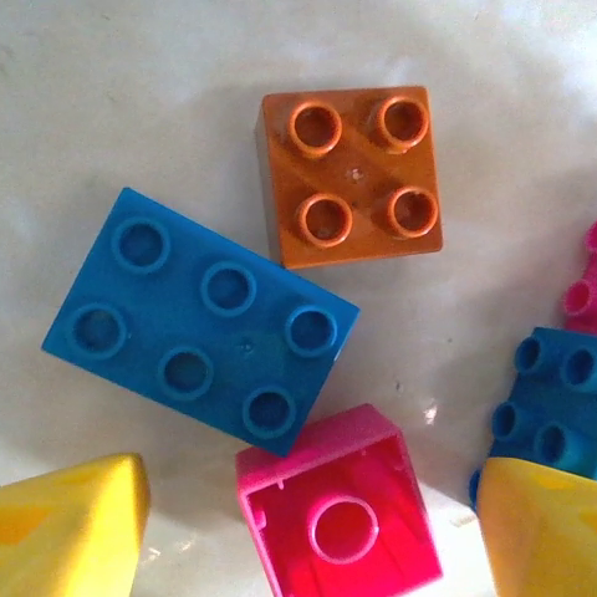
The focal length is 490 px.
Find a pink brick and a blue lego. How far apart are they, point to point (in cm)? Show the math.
Pink brick: pixel (335, 510), depth: about 8.9 cm
Blue lego: pixel (174, 314), depth: about 8.5 cm
Difference across the image: about 4.6 cm
Depth difference = 8.9 - 8.5 = 0.4 cm
Total distance = sqrt(difference across the image^2 + depth difference^2) = sqrt(4.6^2 + 0.4^2) = 4.6 cm
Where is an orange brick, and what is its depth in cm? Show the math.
Pixel: (346, 156)
Edges: (339, 91), (357, 258)
Size in pixels = sqrt((357 - 339)^2 + (258 - 91)^2) = 168 px
True size: about 3.0 cm
Depth = focal length * true size / size in pixels = 490 * 3.0 / 168 = 8.8 cm
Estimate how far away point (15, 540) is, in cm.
7.3
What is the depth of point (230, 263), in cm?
8.5
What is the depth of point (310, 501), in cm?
8.9
